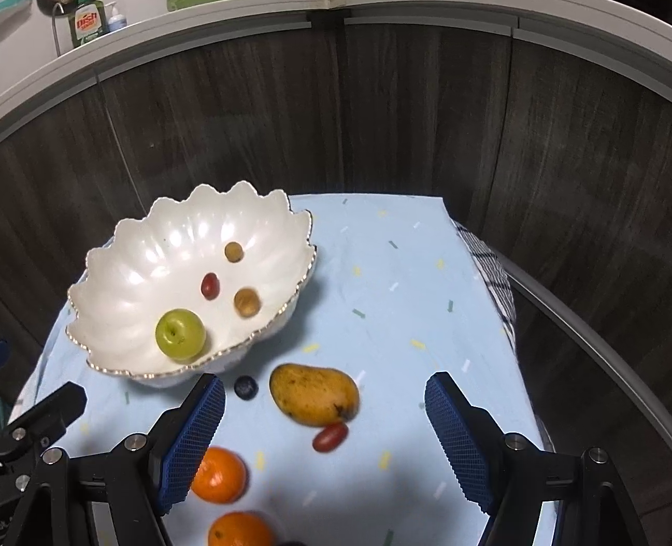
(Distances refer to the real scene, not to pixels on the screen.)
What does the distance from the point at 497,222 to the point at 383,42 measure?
0.342 m

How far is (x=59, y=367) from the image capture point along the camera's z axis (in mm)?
263

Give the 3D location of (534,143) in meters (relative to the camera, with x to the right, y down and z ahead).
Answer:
(0.239, -0.158, 0.306)

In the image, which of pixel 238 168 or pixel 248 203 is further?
pixel 238 168

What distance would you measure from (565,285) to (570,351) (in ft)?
0.344

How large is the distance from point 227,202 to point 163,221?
0.307 feet

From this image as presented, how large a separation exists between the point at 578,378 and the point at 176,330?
52.5 cm

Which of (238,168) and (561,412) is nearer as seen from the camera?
(561,412)

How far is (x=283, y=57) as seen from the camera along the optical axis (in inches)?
19.36

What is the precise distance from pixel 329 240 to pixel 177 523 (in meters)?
0.349

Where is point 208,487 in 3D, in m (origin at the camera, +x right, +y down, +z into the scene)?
(-0.086, 0.146, 0.169)

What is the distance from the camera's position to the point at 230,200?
1.288 ft

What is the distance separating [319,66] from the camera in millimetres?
540

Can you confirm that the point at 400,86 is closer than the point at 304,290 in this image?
No

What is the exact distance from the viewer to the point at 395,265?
0.359 meters

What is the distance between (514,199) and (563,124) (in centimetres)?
13.3

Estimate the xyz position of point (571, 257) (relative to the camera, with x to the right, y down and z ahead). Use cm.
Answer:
(29.7, -2.4, 32.3)

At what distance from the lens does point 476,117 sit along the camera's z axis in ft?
1.190

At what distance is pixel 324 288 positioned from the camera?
0.341 metres

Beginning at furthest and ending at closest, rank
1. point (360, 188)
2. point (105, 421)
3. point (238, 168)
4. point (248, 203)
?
point (360, 188) > point (238, 168) > point (248, 203) > point (105, 421)

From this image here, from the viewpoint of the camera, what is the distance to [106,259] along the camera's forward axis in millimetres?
321

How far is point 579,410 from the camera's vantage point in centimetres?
36.3

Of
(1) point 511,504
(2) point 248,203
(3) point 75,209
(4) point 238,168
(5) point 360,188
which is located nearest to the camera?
(1) point 511,504
